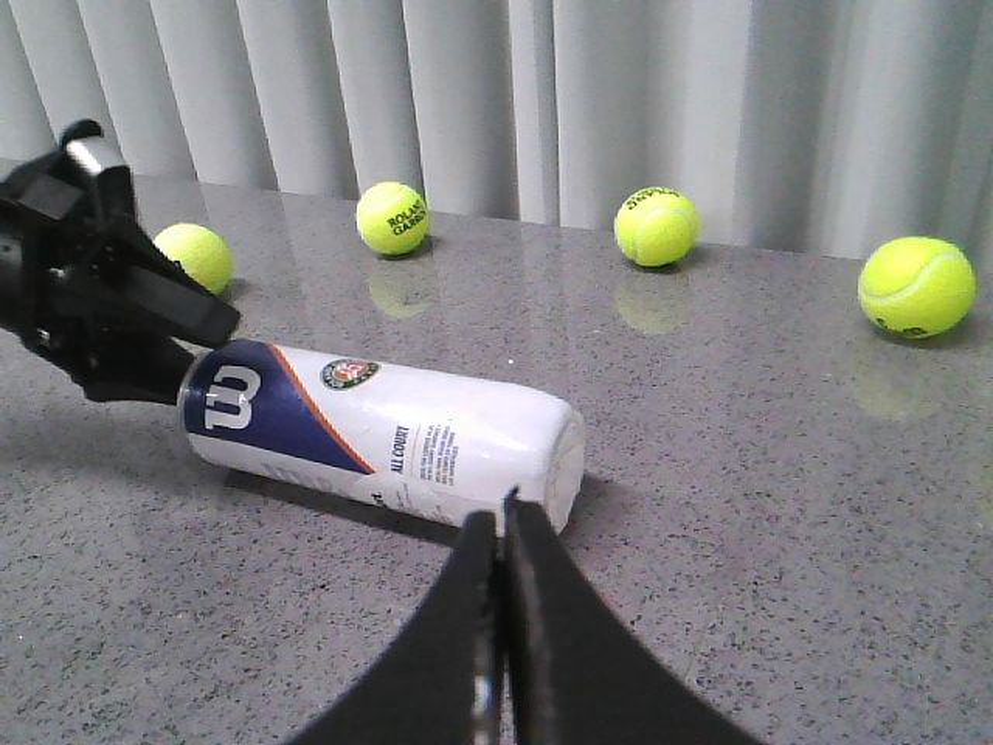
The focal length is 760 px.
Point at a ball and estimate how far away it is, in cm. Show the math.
Pixel: (919, 280)
Edge pixels: (916, 236), (916, 337)
Apparent span = 337 - 236 = 101 px
Physical span ≈ 6.5 cm
Distance from the camera = focal length · physical span / apparent span = 760 · 6.5 / 101 = 48.9 cm
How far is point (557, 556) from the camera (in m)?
0.096
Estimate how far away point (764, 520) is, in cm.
37.5
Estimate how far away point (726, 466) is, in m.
0.414
